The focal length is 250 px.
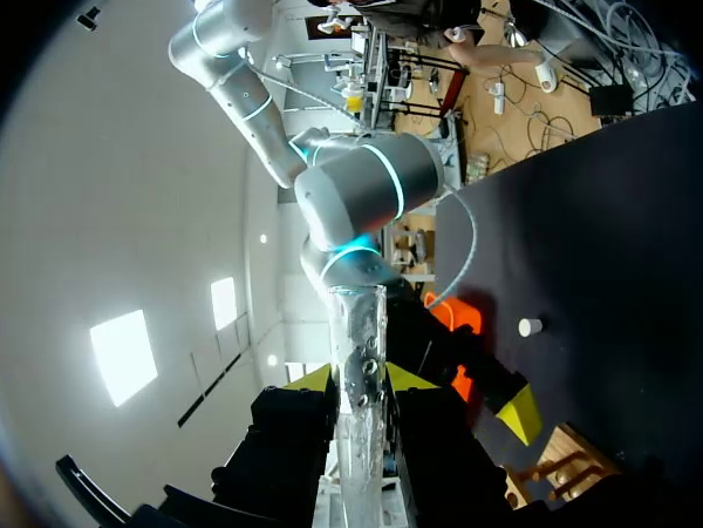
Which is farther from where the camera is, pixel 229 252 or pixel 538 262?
pixel 229 252

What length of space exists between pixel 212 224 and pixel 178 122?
1.35 metres

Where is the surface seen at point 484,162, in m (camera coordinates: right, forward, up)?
(0.951, 1.507, 0.741)

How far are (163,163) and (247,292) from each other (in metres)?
2.45

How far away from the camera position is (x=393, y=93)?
3.74m

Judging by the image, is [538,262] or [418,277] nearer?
[538,262]

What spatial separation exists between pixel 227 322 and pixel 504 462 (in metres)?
3.37

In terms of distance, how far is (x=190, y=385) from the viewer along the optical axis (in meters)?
1.94

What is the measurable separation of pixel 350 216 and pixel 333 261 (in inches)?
3.70

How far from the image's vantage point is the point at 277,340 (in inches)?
195.64

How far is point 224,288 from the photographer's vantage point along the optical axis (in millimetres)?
2955

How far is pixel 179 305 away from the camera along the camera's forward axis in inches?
78.95

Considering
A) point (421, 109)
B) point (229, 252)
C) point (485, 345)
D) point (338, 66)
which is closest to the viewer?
point (485, 345)

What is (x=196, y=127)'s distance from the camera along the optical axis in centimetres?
204.5

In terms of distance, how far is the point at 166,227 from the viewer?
71.64 inches

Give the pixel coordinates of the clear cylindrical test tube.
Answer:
(359, 366)

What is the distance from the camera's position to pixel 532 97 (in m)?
0.86

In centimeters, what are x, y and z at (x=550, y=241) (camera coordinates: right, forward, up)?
(23.5, 22.7, 3.0)
